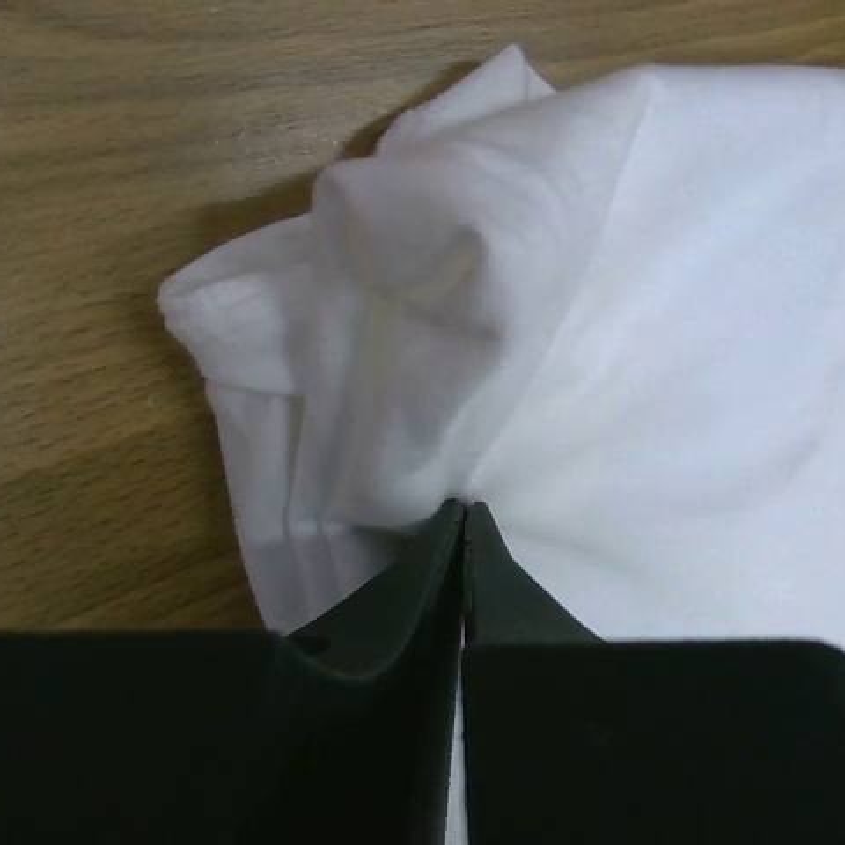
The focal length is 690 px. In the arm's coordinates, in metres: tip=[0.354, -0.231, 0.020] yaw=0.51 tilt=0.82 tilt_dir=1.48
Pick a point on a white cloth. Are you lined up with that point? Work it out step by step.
White cloth: at (699, 317)
Spot straight below the gripper: (461, 517)
Error right in the image ≈ 0.065 m
Error up in the image ≈ 0.040 m
Image right, in the arm's axes = (cos(yaw), sin(yaw)) = (cos(0.51), sin(0.51)) = (0.873, 0.488)
Image up, in the arm's axes = (-sin(yaw), cos(yaw)) = (-0.488, 0.873)
Move = error right × image right + error up × image up = 0.065 × (0.873, 0.488) + 0.040 × (-0.488, 0.873) = (0.037, 0.067) m
Target = tip + move = (0.354, -0.231) + (0.037, 0.067) = (0.391, -0.164) m
Distance to move = √(0.037² + 0.067²) = 0.077 m
Lined up (within 0.02 m)? 0.077 ≥ 0.02, so no
